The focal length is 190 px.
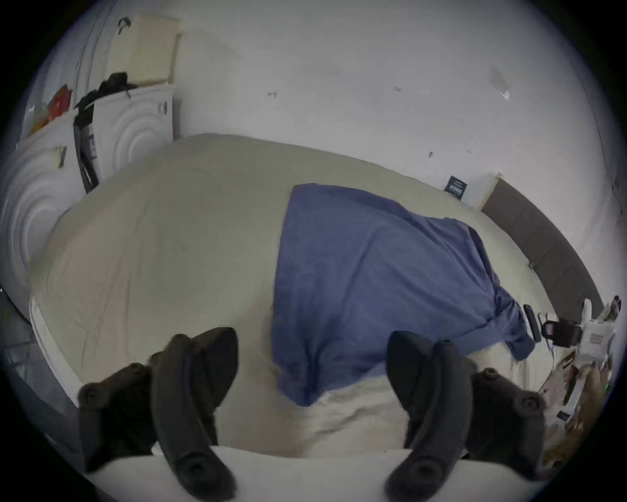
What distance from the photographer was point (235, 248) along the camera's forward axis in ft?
0.899

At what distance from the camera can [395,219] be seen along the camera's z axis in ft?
1.380

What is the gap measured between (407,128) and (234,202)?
40.23 inches

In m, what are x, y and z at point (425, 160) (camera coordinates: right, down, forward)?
(0.686, -0.564, 0.919)

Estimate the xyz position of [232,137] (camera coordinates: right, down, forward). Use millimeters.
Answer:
(-456, -637, 841)

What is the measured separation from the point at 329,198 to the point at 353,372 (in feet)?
1.167

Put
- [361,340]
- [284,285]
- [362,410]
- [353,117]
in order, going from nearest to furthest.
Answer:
[362,410] < [361,340] < [284,285] < [353,117]

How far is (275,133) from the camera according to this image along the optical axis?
2.950ft

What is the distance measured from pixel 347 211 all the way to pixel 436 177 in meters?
1.016

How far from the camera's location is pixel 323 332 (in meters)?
0.211

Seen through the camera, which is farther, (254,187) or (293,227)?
(254,187)

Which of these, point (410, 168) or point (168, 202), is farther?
point (410, 168)

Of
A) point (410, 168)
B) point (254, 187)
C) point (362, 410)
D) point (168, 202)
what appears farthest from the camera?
point (410, 168)

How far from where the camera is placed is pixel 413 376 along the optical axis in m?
0.063

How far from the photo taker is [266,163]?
563mm

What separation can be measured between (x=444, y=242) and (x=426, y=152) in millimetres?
826

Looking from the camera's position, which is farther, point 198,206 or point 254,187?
point 254,187

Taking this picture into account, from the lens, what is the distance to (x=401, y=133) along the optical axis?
0.836m

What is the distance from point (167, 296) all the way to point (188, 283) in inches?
1.38

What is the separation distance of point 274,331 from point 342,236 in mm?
214

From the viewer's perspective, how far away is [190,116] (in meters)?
0.793

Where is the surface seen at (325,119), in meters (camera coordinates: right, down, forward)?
(0.064, -0.717, 0.835)

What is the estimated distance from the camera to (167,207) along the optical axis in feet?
1.012
